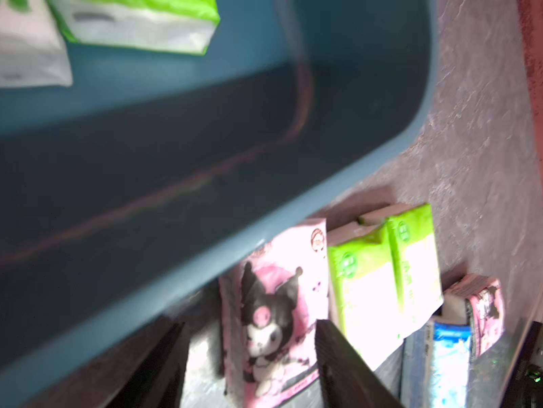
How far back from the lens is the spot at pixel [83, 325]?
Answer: Its depth is about 1.3 in.
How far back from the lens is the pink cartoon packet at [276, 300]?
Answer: Its depth is about 3.8 in.
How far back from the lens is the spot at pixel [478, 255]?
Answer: Its depth is about 11.4 in.
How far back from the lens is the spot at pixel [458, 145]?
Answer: Its depth is about 10.4 in.
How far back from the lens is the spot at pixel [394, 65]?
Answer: Its depth is about 4.1 in.
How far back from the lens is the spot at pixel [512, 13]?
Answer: Its depth is about 14.3 in.
